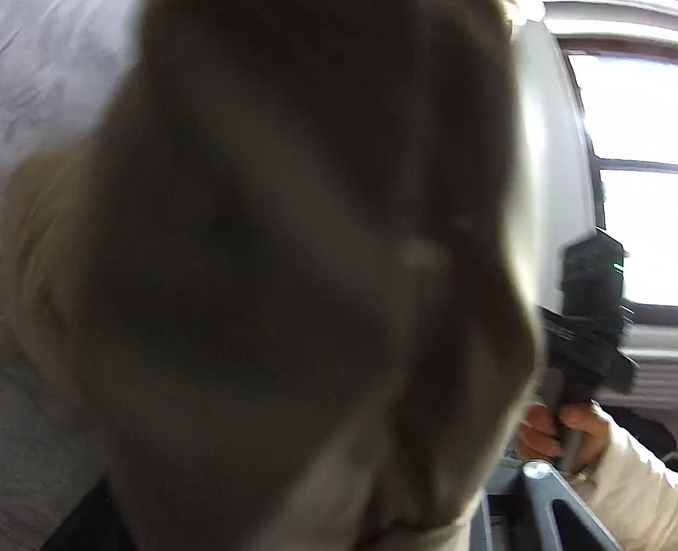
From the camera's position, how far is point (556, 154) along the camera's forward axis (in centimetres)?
103.9

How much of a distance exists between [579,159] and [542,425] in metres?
1.249

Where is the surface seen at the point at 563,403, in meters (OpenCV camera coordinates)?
(0.176, 0.096, 0.199)

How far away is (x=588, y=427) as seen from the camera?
0.183 metres

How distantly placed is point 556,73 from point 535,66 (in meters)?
0.096

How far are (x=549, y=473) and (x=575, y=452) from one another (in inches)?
8.06

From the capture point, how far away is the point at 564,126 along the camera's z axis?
1.004 meters

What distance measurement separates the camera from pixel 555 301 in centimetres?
109.3

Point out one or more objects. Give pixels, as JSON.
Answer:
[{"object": "bright window", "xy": [671, 191]}, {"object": "jacket", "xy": [301, 254]}]

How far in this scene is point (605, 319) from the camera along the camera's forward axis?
19.4 centimetres

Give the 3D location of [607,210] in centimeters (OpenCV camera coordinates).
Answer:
(112.6, -29.7, 103.3)

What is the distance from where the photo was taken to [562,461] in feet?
0.649

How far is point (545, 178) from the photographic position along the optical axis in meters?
1.074

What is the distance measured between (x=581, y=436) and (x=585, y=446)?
1.5 cm

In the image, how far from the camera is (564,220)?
3.449ft
